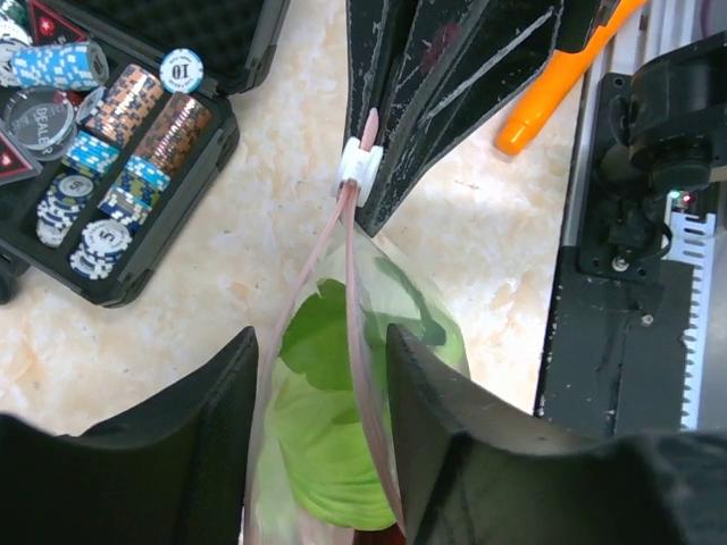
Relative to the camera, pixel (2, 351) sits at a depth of 0.427 m.
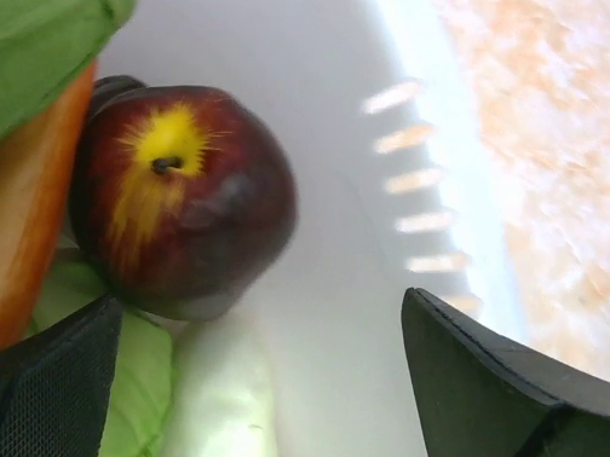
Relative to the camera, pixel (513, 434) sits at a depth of 0.086 m.
